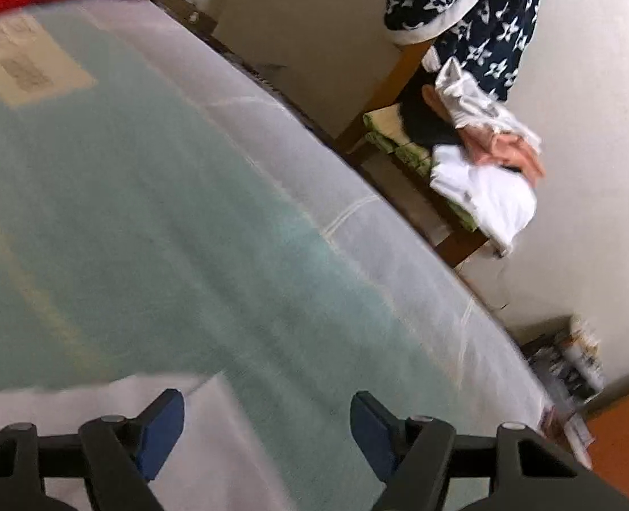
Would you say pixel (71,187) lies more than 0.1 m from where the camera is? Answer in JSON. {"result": true}
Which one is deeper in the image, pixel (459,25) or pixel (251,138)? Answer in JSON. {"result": "pixel (459,25)"}
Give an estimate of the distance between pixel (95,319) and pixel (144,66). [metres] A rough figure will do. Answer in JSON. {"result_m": 0.24}
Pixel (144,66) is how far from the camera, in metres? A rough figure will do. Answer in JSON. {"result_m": 0.32}
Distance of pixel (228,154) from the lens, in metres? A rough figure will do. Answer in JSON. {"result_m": 0.30}
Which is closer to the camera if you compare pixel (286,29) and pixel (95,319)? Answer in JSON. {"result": "pixel (95,319)"}
